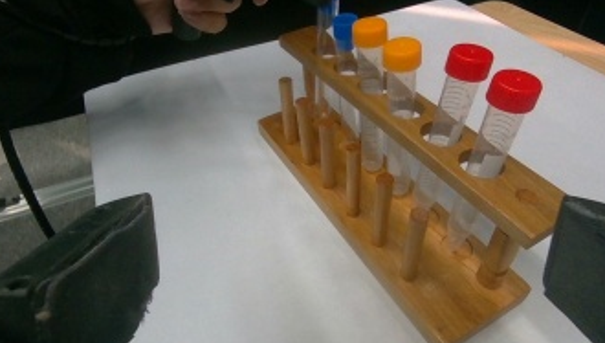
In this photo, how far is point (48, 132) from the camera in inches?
59.27

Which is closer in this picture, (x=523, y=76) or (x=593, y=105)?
(x=523, y=76)

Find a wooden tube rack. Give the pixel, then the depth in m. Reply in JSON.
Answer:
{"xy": [433, 298], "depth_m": 0.225}

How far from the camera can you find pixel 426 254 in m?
0.247

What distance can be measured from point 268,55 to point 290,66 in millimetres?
40

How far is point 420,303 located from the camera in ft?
0.732

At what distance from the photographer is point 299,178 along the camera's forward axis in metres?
0.316

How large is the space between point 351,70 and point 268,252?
142 mm

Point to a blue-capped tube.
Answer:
(325, 22)

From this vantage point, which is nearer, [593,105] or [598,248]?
[598,248]

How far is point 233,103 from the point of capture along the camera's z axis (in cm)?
41.4

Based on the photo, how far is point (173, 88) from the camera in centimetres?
44.4

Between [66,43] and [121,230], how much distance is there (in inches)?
11.70

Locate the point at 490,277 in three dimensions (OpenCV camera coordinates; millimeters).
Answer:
(106, 60, 220)

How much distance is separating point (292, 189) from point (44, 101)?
0.708 feet

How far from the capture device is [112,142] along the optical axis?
1.245 feet

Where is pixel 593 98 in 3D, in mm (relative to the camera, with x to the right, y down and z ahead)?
(281, -71, 381)

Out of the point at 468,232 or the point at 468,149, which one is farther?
the point at 468,232

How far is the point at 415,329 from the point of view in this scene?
0.227 m
